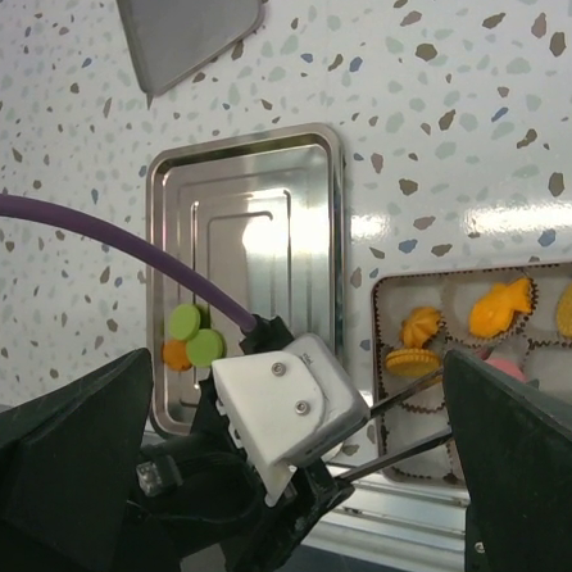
To centre the orange fish-shaped cookie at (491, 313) in the next shot, should the wrist yaw right or left?
a. right
b. left

a

If the photo were rotated 180 degrees, which side would the orange fish-shaped cookie end up on, right or left?
a. left
b. right

a

